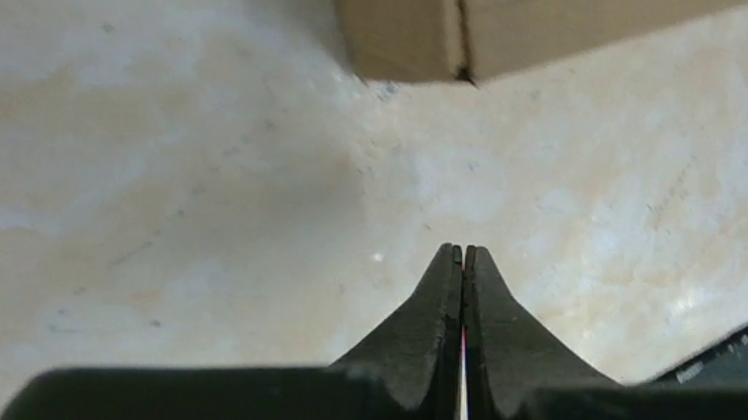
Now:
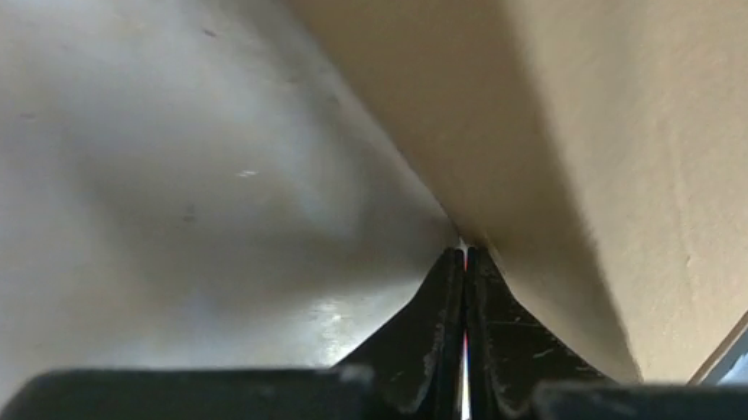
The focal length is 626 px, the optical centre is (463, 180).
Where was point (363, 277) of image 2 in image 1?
hidden
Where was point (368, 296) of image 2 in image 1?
hidden
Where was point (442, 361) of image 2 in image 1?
on the gripper
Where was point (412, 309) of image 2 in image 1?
on the gripper
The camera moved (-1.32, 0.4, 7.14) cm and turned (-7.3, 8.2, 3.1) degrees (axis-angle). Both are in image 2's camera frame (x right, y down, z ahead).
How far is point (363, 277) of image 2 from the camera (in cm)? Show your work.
Match in image 1: hidden, so can't triangulate
Depth ≈ 13.6 cm
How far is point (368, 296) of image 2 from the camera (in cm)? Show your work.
Match in image 1: hidden, so can't triangulate
Depth ≈ 14.0 cm
